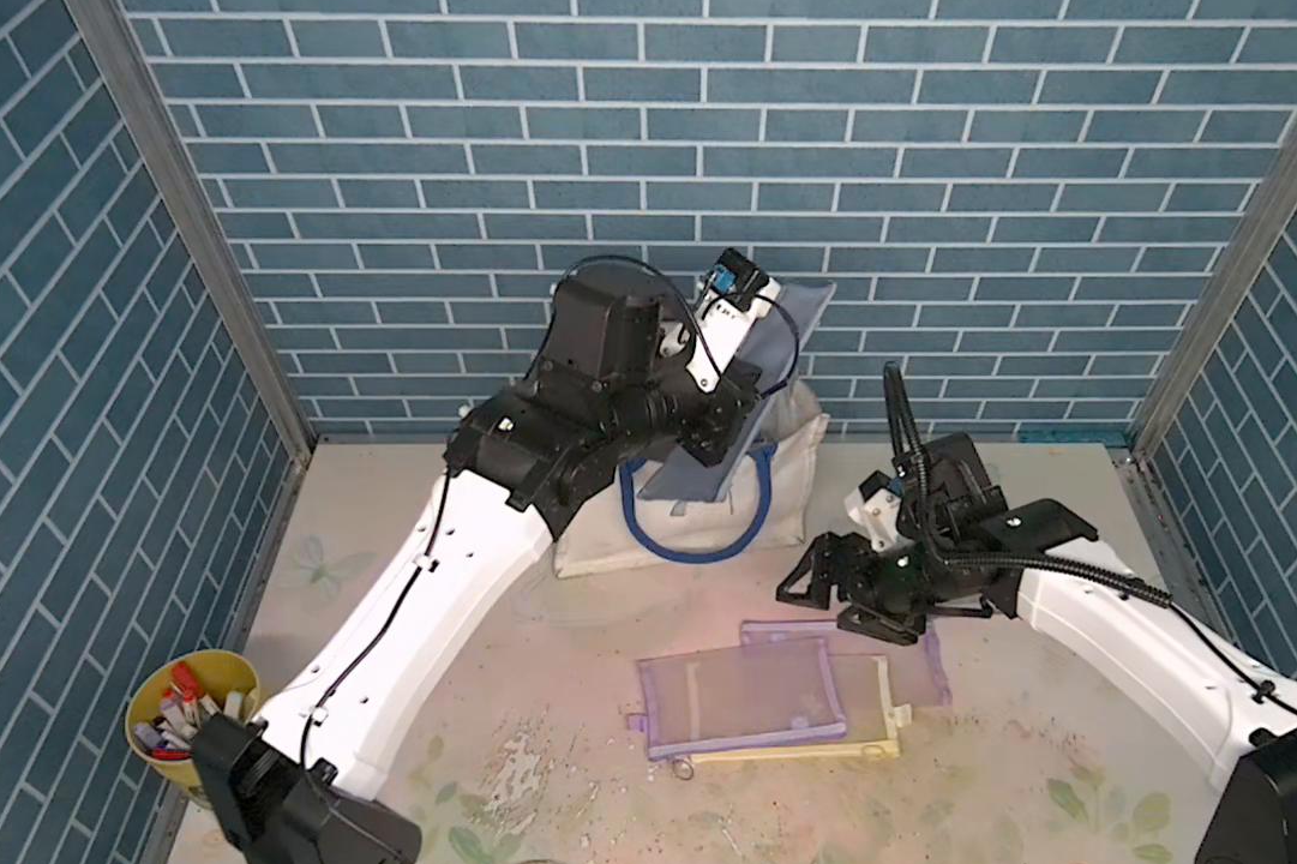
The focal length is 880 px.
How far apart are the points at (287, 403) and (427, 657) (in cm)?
85.1
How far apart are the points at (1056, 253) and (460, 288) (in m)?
0.715
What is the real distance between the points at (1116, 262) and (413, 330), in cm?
86.7
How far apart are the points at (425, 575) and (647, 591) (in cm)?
60.5
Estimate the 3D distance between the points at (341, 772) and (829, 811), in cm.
58.8
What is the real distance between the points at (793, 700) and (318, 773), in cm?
61.4
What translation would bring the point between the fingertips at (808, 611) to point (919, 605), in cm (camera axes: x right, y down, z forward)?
7.8, -1.7, -11.1
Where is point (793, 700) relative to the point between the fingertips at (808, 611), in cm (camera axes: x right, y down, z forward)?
0.0, 11.0, 12.1
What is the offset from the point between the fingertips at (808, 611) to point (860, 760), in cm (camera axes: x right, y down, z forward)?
6.7, 16.6, 8.5
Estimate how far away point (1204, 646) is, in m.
0.521
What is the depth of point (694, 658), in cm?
101.1
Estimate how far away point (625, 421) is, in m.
0.582
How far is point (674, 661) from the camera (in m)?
1.008
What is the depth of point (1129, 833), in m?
0.888
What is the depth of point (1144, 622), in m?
0.542
